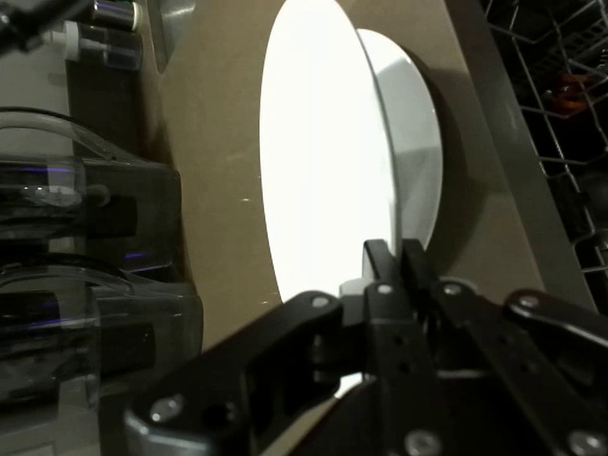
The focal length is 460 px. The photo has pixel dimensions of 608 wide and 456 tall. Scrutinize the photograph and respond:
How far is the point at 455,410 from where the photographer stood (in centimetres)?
8.6

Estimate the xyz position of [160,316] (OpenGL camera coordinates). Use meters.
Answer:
(-0.180, -0.111, -0.586)

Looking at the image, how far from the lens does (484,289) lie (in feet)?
0.828

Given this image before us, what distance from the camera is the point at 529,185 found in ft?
0.823

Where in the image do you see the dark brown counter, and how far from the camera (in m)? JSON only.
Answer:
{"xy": [215, 158], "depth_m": 0.550}

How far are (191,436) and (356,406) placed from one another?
3.1 centimetres

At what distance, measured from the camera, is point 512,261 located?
0.782 feet

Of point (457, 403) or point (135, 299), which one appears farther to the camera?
point (135, 299)

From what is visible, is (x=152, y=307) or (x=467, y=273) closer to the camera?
(x=467, y=273)

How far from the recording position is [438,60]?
0.274 metres

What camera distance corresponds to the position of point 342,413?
0.087 metres

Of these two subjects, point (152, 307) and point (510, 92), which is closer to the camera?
point (510, 92)

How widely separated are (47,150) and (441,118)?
498 mm

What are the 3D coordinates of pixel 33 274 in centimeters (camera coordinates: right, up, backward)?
(-28.2, -4.9, -49.0)

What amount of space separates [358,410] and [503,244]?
0.184m

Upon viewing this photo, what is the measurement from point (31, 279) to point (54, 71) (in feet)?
1.559

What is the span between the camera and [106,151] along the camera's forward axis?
1.990 ft

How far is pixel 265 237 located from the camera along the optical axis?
0.456 m

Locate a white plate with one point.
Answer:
[325, 145]
